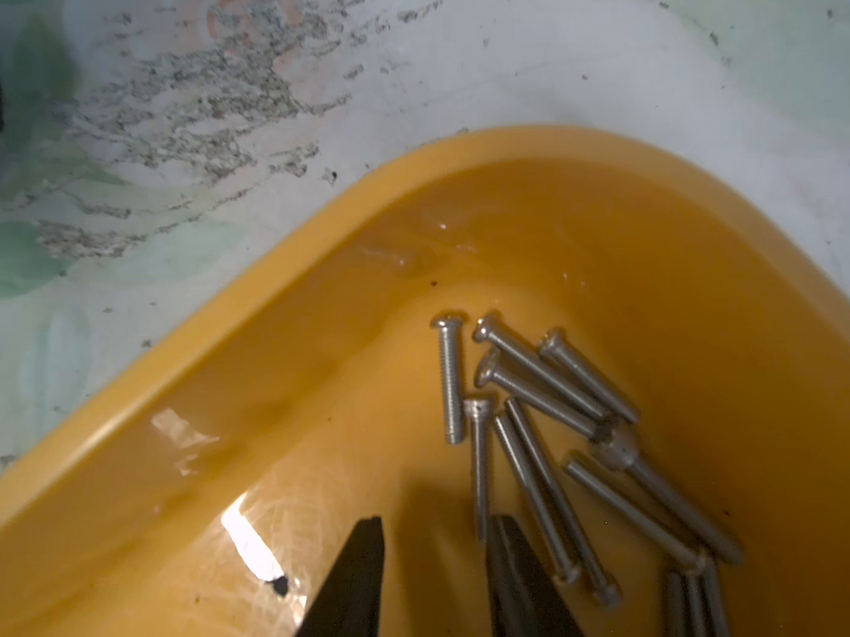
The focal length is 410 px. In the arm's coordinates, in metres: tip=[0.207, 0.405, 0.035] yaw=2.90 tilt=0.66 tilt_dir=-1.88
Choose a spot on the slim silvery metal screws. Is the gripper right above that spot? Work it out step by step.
Slim silvery metal screws: pixel (531, 442)
Spot straight below the gripper: (423, 511)
Error right in the image: about 0.031 m
Error up in the image: about 0.017 m
Image right, in the arm's axes = (cos(yaw), sin(yaw)) = (cos(2.90), sin(2.90)) = (-0.971, 0.239)
Image up, in the arm's axes = (-sin(yaw), cos(yaw)) = (-0.239, -0.971)
Move = error right * image right + error up * image up = 0.031 * (-0.971, 0.239) + 0.017 * (-0.239, -0.971) = (-0.034, -0.009) m
Goal = tip + move = (0.207, 0.405) + (-0.034, -0.009) = (0.173, 0.396) m
Length of the move = sqrt((-0.034)^2 + (-0.009)^2) = 0.035 m
Lined up (within 0.02 m)? 0.035 >= 0.02, so no
